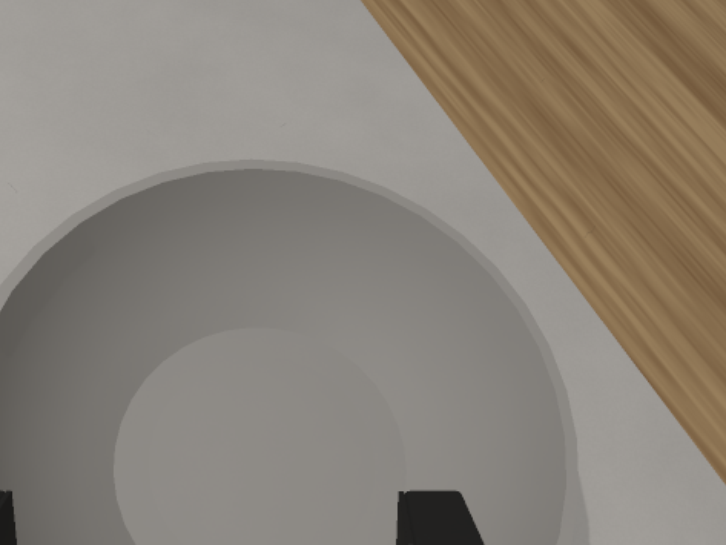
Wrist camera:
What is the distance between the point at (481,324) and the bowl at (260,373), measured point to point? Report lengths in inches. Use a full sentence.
The straight-line distance between the point at (481,324) and the bowl at (260,373) is 2.4 in.
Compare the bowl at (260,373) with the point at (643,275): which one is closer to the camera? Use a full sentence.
Between the bowl at (260,373) and the point at (643,275), the one more in the foreground is the bowl at (260,373).
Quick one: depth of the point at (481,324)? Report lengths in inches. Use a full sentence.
Measured from the camera, the point at (481,324) is 8.9 in away.
